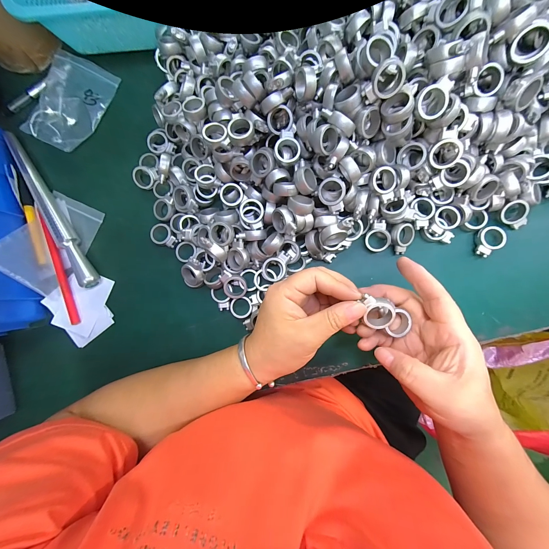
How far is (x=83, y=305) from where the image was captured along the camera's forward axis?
0.295 meters

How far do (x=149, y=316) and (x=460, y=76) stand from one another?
401 mm

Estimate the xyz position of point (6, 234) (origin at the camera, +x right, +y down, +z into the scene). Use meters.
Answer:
(-0.314, -0.047, 0.278)

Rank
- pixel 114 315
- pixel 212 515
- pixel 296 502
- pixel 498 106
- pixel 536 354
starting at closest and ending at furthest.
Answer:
pixel 212 515 < pixel 296 502 < pixel 498 106 < pixel 114 315 < pixel 536 354

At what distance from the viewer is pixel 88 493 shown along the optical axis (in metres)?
0.138

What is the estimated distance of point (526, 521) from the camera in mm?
190

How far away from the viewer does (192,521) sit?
124 mm

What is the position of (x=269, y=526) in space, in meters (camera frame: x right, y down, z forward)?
(-0.003, 0.145, 0.136)

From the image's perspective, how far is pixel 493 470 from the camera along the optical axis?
189 millimetres

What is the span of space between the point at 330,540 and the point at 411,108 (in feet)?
1.070

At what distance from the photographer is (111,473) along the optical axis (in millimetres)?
158

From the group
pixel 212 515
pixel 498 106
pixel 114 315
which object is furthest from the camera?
pixel 114 315

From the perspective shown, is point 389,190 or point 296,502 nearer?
point 296,502

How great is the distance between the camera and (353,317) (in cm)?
19.3

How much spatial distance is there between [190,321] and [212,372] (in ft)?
0.298

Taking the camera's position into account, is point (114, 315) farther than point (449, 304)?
Yes

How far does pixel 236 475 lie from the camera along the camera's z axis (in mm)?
154

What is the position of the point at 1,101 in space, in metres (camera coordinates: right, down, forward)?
(-0.369, -0.234, 0.320)

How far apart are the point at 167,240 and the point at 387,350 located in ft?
0.863

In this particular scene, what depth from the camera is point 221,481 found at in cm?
14.8

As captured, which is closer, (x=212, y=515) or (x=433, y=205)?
(x=212, y=515)

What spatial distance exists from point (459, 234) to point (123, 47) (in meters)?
0.481

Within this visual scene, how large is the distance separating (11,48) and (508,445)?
0.656 meters
